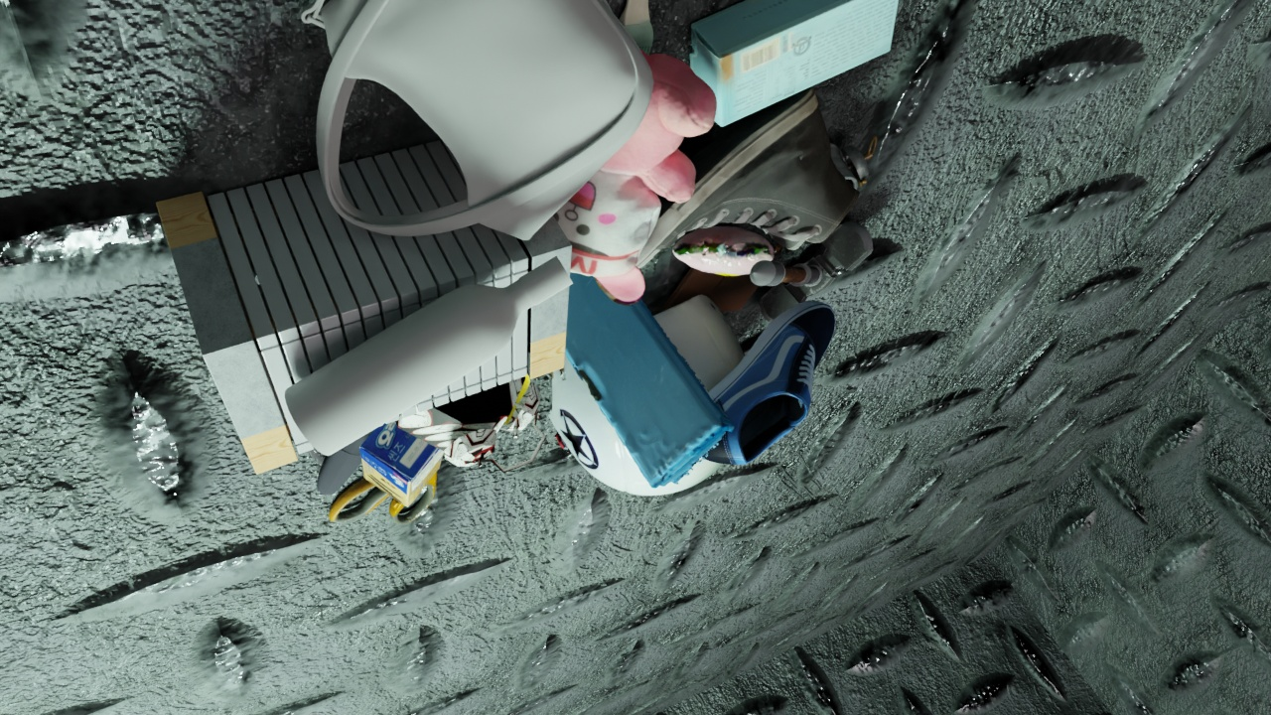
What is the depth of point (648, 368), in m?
0.822
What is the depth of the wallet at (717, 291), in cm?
102.4
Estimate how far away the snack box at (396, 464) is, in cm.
86.5
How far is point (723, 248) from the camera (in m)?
0.910
